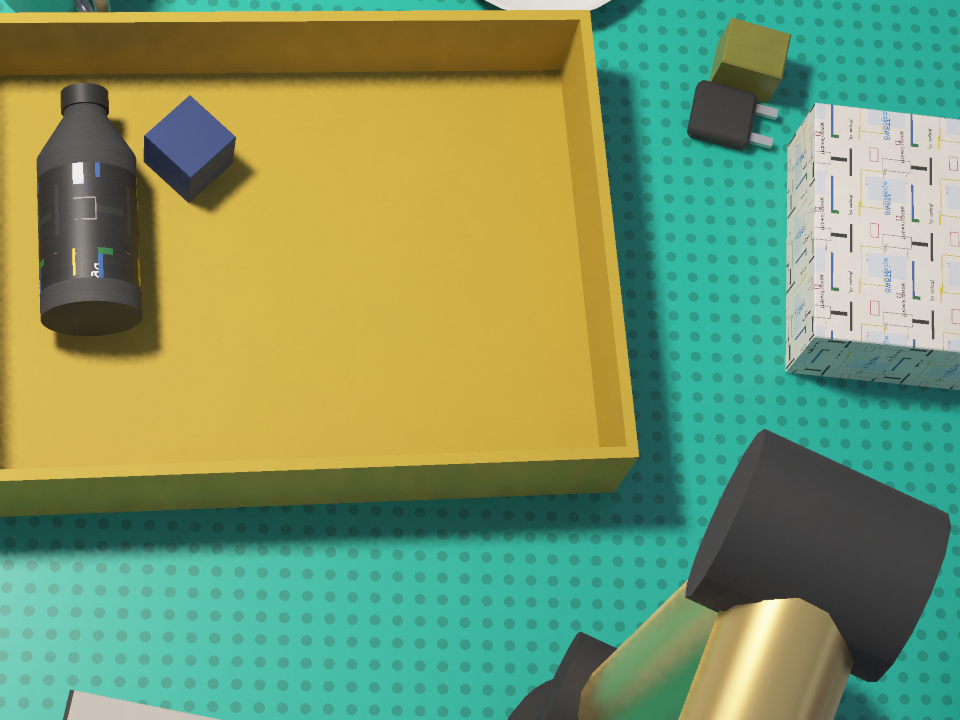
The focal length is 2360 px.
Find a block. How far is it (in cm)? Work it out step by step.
Pixel: (751, 58)
Endpoints: (716, 51), (783, 70)
Size in pixels = √((783 - 716)² + (70 - 51)²) = 70 px
True size ≈ 4.6 cm
Distance = focal length · true size / size in pixels = 2360 · 4.6 / 70 = 155.1 cm
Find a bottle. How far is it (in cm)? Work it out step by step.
Pixel: (88, 221)
Endpoints: (83, 83), (92, 335)
Size in pixels = √((92 - 83)² + (335 - 83)²) = 252 px
True size ≈ 15.8 cm
Distance = focal length · true size / size in pixels = 2360 · 15.8 / 252 = 148.0 cm
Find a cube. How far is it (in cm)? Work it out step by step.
Pixel: (189, 148)
Endpoints: (160, 122), (218, 175)
Size in pixels = √((218 - 160)² + (175 - 122)²) = 79 px
True size ≈ 5.2 cm
Distance = focal length · true size / size in pixels = 2360 · 5.2 / 79 = 155.3 cm
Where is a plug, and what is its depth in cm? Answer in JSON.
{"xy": [727, 116], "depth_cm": 157.0}
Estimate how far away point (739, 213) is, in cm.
156.4
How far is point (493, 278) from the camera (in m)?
1.519
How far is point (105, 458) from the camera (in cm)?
144.1
